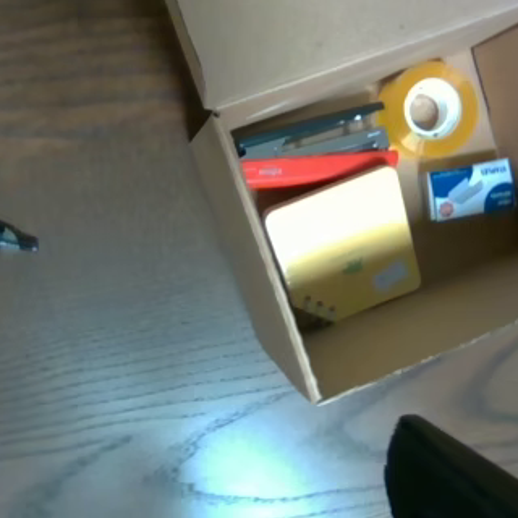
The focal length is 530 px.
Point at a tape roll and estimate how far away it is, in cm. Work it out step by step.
Location: (431, 102)
Edges: (387, 125), (477, 96)
Apparent size = √((477 - 387)² + (125 - 96)²) = 95 px
Actual size ≈ 5.7 cm
Depth = focal length × actual size / apparent size = 530 × 5.7 / 95 = 31.8 cm
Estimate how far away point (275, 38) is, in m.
0.215
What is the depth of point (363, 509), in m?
0.348
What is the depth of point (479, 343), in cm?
34.5
